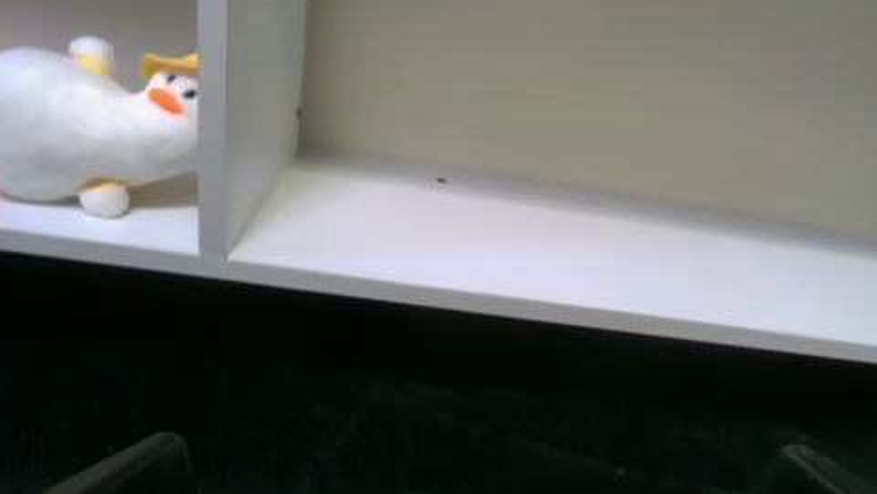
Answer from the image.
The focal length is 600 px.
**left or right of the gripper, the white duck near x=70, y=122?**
left

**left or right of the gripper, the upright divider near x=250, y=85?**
left

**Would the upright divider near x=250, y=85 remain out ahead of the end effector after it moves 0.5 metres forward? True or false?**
False.

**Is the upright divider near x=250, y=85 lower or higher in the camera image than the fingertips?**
Higher.

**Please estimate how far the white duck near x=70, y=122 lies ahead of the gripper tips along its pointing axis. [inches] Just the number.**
7.4

